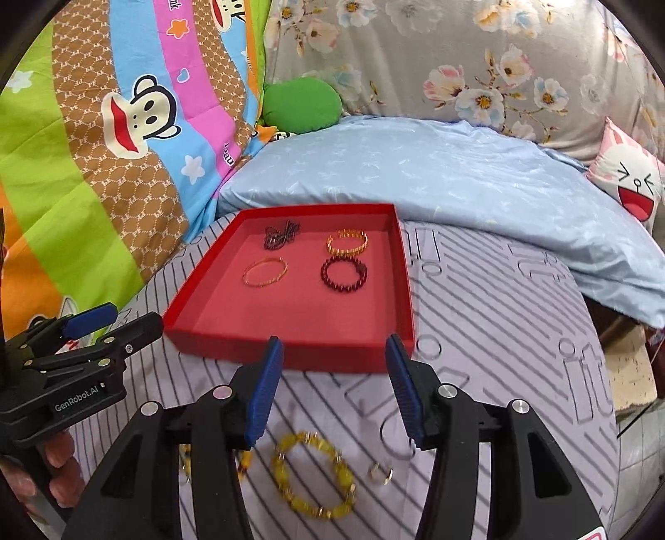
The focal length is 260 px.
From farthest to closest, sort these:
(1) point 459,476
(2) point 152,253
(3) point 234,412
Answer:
1. (2) point 152,253
2. (3) point 234,412
3. (1) point 459,476

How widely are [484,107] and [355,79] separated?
561 millimetres

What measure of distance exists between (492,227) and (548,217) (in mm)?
148

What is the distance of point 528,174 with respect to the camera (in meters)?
0.51

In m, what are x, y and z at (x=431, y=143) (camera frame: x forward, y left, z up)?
(0.677, -0.303, 0.422)

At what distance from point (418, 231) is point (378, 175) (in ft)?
0.56

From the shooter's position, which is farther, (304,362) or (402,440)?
(304,362)

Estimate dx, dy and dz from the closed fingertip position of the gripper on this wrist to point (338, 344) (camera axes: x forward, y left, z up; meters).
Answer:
(0.055, -0.003, -0.011)

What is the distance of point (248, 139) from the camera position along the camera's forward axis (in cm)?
61.4

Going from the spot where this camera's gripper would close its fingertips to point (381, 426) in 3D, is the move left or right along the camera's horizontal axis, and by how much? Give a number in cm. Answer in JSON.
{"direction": "right", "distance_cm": 3.7}

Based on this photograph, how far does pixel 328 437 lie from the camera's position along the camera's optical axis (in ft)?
0.58

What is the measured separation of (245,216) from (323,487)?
0.38 metres

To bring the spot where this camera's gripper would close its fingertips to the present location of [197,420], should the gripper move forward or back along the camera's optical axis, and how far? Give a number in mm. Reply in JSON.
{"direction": "back", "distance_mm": 69}

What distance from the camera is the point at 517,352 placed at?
206mm

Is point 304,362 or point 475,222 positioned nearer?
point 304,362

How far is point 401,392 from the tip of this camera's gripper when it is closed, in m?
0.05

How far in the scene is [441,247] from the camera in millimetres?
343

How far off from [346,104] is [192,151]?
0.83 metres

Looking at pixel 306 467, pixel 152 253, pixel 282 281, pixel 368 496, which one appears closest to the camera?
pixel 368 496

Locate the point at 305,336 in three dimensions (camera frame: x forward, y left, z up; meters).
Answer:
(0.253, 0.029, -0.057)

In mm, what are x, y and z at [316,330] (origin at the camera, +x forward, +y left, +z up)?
(258, 18, -51)

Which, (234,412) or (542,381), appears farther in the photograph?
(542,381)

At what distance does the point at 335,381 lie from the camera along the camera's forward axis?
21.4 centimetres

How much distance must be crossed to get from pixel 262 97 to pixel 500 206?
0.91 metres

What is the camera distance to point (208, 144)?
464mm

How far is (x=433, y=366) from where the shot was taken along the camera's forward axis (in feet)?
0.70

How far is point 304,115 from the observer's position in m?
0.85
